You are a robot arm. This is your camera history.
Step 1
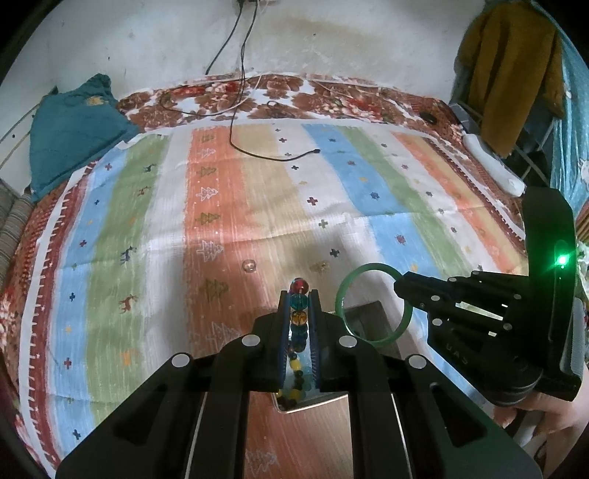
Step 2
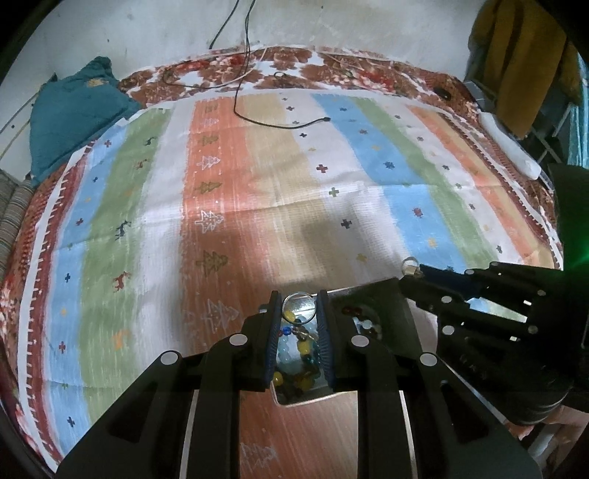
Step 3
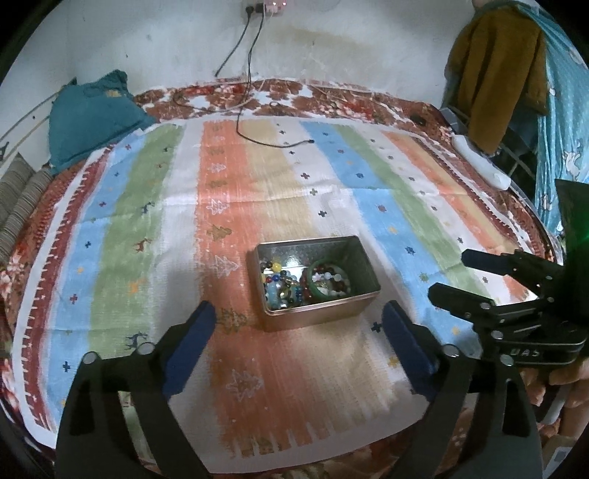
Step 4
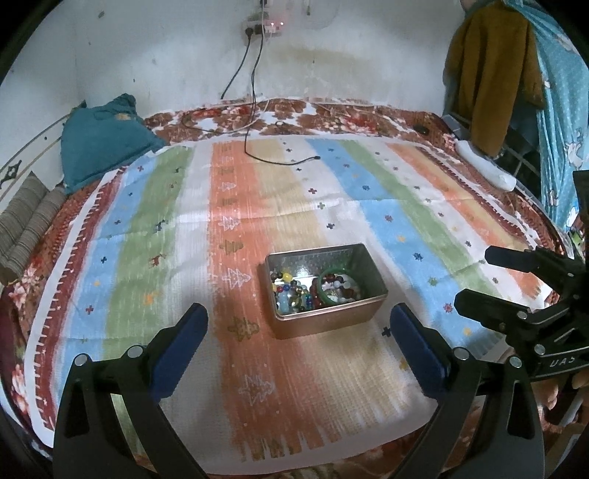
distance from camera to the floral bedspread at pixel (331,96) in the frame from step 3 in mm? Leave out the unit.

861

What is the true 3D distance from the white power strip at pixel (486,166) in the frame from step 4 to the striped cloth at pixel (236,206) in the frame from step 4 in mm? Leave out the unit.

1123

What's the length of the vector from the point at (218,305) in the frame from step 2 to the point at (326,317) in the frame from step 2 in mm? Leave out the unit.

177

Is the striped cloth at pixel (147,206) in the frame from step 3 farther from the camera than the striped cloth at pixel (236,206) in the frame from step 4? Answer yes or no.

no

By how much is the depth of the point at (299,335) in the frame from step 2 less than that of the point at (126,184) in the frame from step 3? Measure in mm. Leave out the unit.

162

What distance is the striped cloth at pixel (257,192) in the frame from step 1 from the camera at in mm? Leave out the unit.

416

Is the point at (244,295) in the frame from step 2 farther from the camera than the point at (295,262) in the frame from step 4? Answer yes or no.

no

